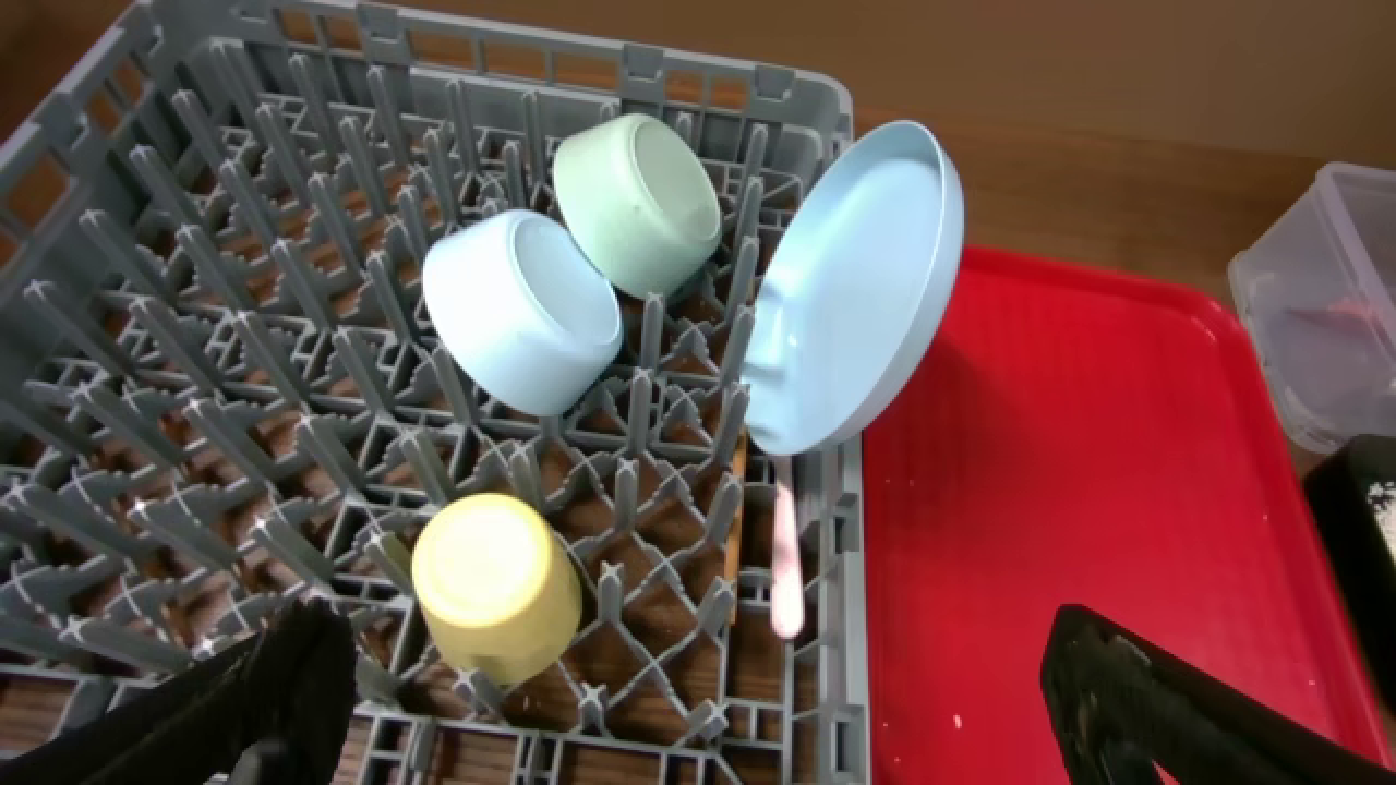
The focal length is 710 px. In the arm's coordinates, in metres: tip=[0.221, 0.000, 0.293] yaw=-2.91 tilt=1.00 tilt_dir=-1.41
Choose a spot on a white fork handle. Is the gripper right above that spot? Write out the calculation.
White fork handle: at (786, 561)
Where the gripper would land: (635, 768)
Error right in the picture ≈ 0.077 m
Error up in the picture ≈ 0.102 m
Picture right, in the arm's axes = (cos(yaw), sin(yaw)) = (cos(-2.91), sin(-2.91)) = (-0.973, -0.230)
Picture up, in the arm's axes = (-sin(yaw), cos(yaw)) = (0.230, -0.973)
Move = error right × picture right + error up × picture up = 0.077 × (-0.973, -0.230) + 0.102 × (0.230, -0.973) = (-0.051, -0.117) m
Target = tip + move = (0.221, 0.000) + (-0.051, -0.117) = (0.170, -0.117) m
Distance to move = √((-0.051)² + (-0.117)²) = 0.128 m
Lined up (within 0.02 m)? 0.128 ≥ 0.02, so no
